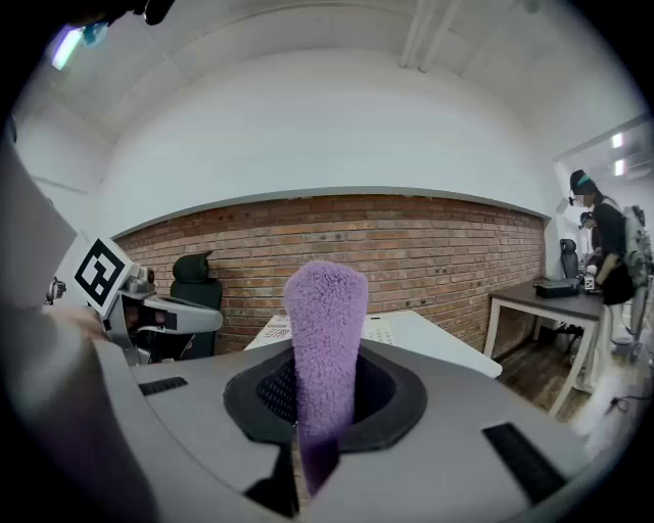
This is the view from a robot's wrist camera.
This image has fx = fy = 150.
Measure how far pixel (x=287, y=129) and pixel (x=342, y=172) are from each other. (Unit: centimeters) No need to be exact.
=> roughly 43 cm
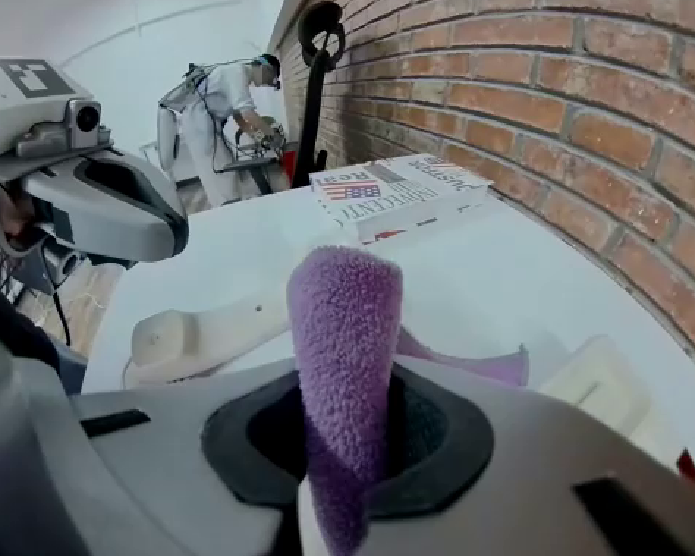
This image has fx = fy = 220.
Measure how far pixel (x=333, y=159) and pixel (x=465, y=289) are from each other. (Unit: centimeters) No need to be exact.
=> roughly 111 cm
